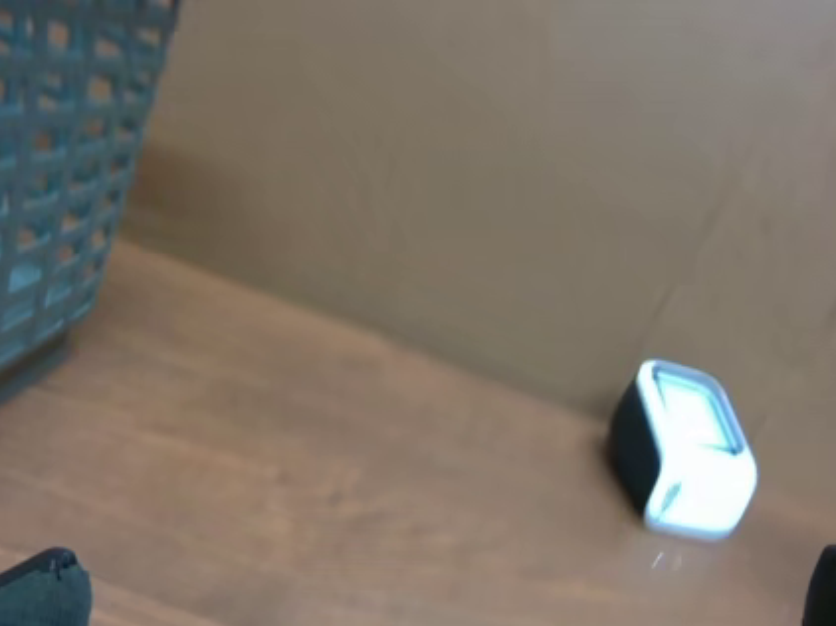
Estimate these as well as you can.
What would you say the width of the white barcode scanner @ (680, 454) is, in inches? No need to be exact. 4 in
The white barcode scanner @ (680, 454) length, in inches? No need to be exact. 6 in
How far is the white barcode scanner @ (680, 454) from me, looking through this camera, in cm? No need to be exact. 49 cm
